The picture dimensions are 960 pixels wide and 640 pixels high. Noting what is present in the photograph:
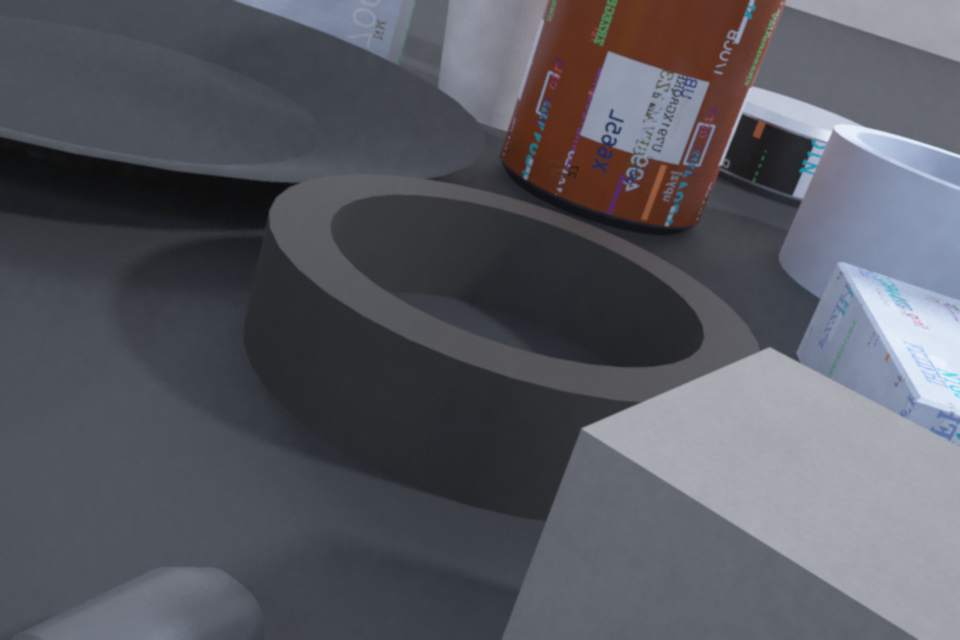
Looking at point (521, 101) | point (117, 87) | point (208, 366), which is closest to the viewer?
point (208, 366)

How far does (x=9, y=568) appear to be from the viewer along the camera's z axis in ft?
0.425

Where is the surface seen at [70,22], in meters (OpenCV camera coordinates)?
(-0.141, -0.102, 0.365)

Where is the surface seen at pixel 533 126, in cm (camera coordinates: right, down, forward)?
(1.8, -6.3, 34.7)

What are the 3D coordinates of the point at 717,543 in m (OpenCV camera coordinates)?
(0.021, 0.020, 0.095)

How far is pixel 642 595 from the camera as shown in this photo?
10.0cm

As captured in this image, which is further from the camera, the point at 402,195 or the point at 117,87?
the point at 117,87

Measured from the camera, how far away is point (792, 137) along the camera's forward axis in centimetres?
44.8

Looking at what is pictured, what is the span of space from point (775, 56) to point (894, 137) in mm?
830

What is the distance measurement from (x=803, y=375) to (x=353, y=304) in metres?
0.072

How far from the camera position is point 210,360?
0.625 ft

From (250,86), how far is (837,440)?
285mm

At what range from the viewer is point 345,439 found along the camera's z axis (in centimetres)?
17.5

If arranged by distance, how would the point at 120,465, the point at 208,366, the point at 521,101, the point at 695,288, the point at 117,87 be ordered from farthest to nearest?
1. the point at 521,101
2. the point at 117,87
3. the point at 695,288
4. the point at 208,366
5. the point at 120,465

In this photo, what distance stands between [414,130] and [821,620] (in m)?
0.262

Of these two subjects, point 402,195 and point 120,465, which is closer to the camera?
point 120,465

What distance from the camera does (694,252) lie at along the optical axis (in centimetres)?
34.9

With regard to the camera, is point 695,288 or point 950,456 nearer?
point 950,456

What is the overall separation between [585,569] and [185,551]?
6.3 centimetres

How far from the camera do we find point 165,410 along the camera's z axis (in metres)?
0.172

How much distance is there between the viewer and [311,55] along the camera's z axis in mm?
389

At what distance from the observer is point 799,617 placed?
91mm

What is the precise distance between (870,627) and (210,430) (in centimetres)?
11.2
